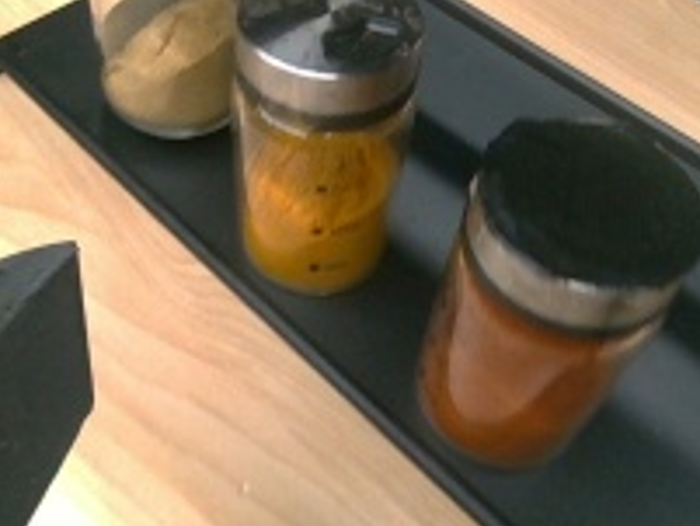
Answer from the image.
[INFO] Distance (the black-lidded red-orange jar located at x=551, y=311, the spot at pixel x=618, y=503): 11 centimeters.
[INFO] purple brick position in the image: Not in view.
